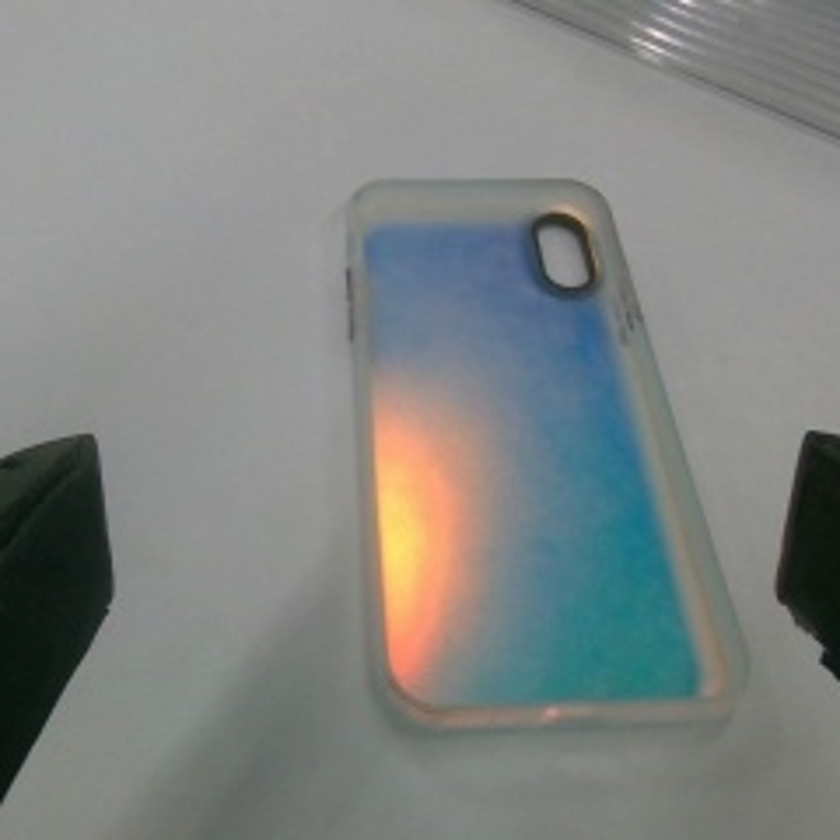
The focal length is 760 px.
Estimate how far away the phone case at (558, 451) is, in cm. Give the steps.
Physical size ≈ 7.8 cm
Edges: (360, 464), (681, 443)
Size in the image = sqrt((681 - 360)^2 + (464 - 443)^2) = 322 px
Distance = focal length * physical size / size in the image = 760 * 7.8 / 322 = 18.4 cm
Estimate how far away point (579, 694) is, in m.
0.148
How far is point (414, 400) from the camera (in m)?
0.183
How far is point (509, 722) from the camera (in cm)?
14.4
